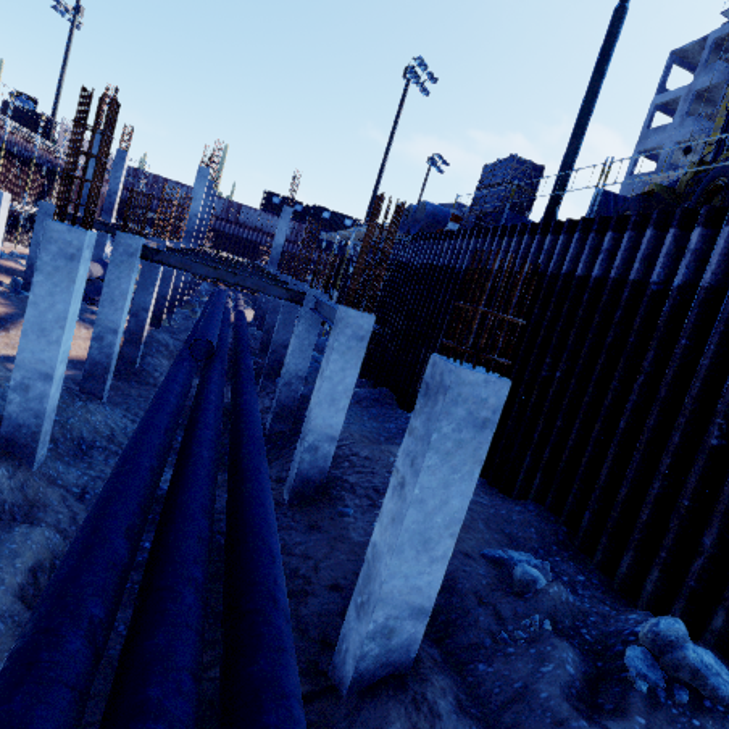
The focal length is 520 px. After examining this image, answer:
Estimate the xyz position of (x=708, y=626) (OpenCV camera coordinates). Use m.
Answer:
(4.28, 3.26, 6.47)

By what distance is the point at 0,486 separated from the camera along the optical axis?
309 inches

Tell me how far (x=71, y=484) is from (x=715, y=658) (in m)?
10.1

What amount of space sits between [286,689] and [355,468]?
288 inches

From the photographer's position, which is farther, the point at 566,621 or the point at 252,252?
the point at 252,252

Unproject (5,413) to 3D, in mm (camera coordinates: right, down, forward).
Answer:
(-5916, 803, 8486)

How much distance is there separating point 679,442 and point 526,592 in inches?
122

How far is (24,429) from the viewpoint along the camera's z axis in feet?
28.2

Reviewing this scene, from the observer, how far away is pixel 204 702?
5.38m

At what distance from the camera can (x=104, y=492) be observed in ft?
21.0

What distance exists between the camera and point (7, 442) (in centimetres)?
858

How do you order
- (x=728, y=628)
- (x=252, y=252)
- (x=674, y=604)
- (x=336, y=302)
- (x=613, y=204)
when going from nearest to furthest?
(x=728, y=628) → (x=674, y=604) → (x=613, y=204) → (x=336, y=302) → (x=252, y=252)

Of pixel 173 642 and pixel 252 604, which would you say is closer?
pixel 173 642

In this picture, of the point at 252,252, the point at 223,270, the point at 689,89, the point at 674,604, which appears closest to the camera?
the point at 674,604

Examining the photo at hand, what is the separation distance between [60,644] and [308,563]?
14.2 feet

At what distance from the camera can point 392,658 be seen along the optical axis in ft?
17.2

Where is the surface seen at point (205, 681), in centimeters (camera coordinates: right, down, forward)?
(-174, 345, 566)

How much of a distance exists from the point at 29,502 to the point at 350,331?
6.03 m

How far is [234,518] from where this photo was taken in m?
6.85

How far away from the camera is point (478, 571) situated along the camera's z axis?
731 centimetres

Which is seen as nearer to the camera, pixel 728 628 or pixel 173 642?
pixel 173 642

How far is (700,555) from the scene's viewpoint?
6730 mm

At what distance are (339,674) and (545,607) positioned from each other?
2.69 m
